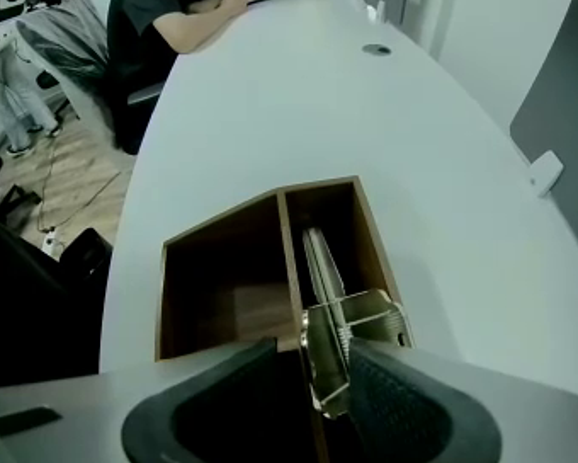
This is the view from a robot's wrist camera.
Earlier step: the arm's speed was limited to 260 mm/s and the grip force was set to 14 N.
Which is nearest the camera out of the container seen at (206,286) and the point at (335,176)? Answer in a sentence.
The container seen at (206,286) is in front.

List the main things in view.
Wooden organiser, shiny metallic object, gripper fingers, table, seated person, chair

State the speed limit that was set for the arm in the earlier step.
The arm's speed was limited to 260 mm/s.

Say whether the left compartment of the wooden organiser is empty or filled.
The left compartment looks empty.

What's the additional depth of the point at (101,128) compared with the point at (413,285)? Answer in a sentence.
I'd say 0.582 metres.

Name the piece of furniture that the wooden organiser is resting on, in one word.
Table

